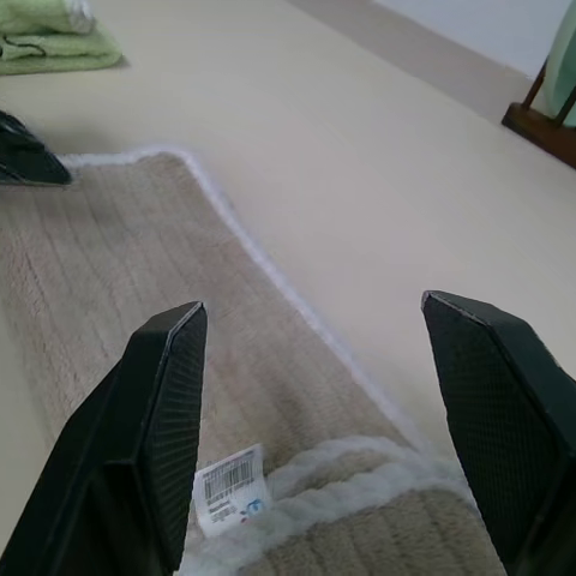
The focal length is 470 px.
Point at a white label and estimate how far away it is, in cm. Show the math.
Pixel: (226, 485)
Edges: (196, 508), (264, 476)
Span in the image = sqrt((264 - 196)**2 + (508 - 476)**2) = 75 px
Physical span ~ 2.3 cm
Distance from the camera = focal length * physical span / span in the image = 470 * 2.3 / 75 = 14.4 cm
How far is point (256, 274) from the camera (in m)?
0.23
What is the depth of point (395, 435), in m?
0.17
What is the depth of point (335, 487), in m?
0.15
